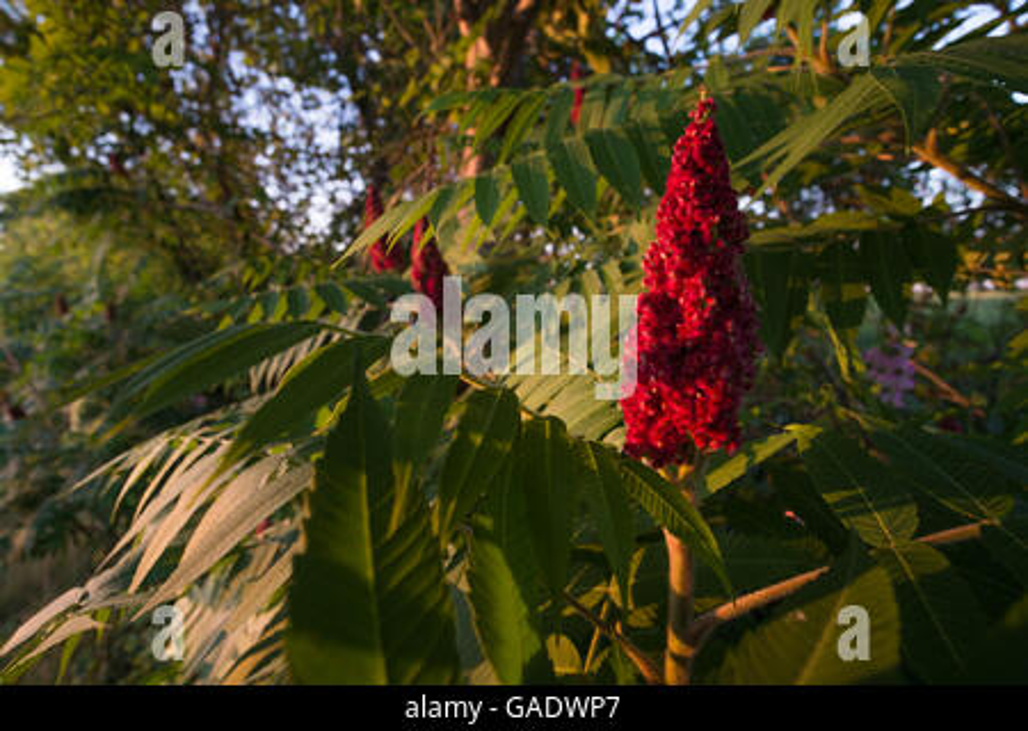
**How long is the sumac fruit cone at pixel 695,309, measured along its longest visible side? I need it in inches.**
around 7.1 inches

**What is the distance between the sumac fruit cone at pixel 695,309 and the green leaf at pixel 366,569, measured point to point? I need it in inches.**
roughly 8.0 inches

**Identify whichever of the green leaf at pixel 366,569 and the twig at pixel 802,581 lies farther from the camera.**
The more distant is the twig.

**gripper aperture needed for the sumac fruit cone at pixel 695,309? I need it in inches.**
The sumac fruit cone at pixel 695,309: about 2.2 inches.

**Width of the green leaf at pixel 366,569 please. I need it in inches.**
Maybe 1.7 inches.

